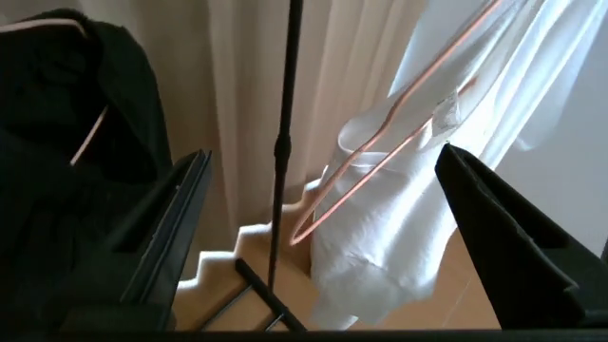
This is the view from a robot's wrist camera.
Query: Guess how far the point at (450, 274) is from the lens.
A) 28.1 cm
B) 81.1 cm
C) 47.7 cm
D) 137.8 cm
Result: D
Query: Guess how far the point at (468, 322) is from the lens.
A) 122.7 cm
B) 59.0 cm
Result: A
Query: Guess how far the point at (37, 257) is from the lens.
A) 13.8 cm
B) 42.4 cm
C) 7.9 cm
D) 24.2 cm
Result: D
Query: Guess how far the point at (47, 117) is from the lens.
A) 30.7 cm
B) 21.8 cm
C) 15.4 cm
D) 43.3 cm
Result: A
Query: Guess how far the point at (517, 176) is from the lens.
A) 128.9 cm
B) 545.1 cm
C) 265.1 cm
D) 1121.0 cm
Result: A
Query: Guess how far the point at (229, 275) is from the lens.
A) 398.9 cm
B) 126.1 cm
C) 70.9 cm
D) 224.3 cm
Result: B
